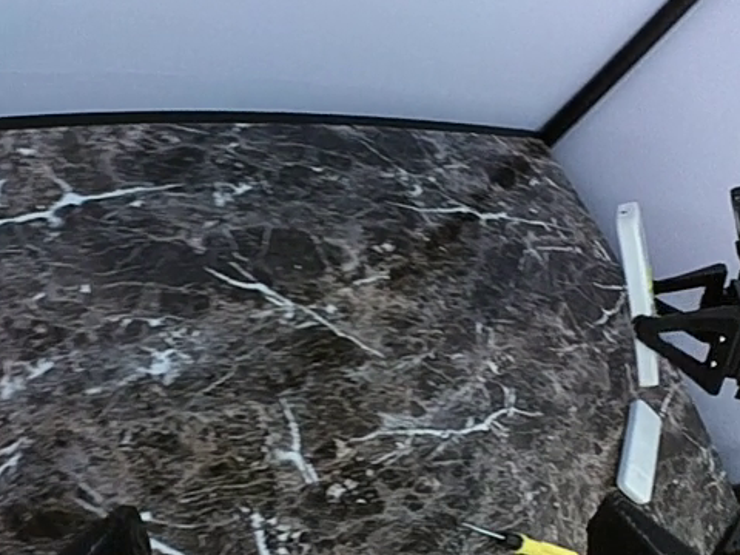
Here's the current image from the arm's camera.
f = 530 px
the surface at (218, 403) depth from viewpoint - 372 mm
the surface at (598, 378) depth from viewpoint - 610 mm
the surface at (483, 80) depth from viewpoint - 711 mm
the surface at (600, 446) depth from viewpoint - 549 mm
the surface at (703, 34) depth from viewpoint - 670 mm
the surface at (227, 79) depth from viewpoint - 510 mm
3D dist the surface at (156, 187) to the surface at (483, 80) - 489 mm
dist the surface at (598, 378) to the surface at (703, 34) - 573 mm
